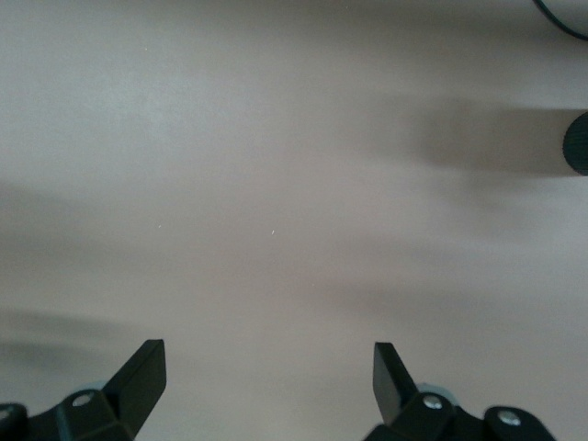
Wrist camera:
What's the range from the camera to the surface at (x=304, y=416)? I'd say 23.3 inches.
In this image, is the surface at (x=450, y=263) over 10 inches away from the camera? Yes.
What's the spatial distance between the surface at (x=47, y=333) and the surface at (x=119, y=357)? 4.9 inches
